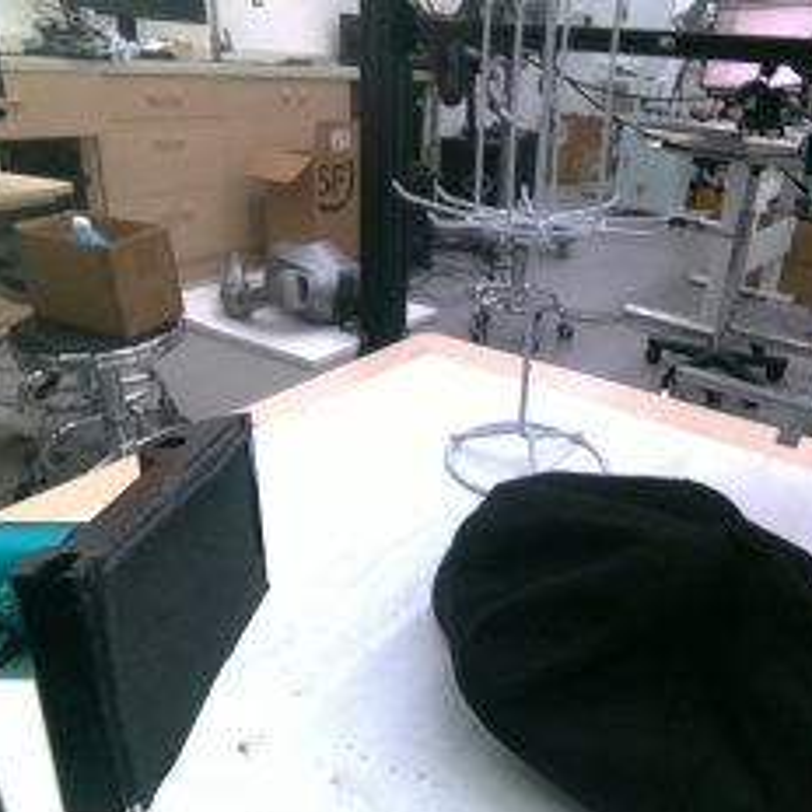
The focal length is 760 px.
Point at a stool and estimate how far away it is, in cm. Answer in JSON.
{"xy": [57, 351], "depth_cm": 142.5}
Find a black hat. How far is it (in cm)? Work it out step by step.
Pixel: (670, 659)
Edge pixels: (568, 789), (749, 523)
Apparent size = √((749 - 568)² + (789 - 523)²) = 322 px
Physical size ≈ 14.7 cm
Depth = focal length · physical size / apparent size = 760 · 14.7 / 322 = 34.7 cm
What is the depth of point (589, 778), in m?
0.332
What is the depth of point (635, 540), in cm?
36.8
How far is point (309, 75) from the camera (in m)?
3.480
